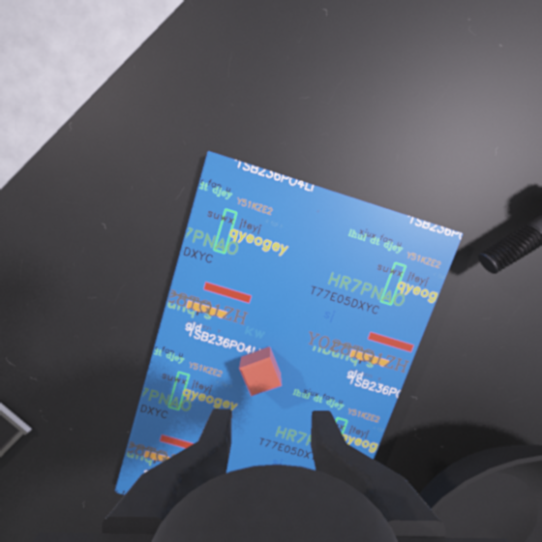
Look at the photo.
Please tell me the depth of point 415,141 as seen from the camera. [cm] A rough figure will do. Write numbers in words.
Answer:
Twenty-two centimetres.
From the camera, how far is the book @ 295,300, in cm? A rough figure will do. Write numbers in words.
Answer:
Twenty-three centimetres.
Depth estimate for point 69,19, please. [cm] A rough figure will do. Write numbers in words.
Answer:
Ninety-nine centimetres.
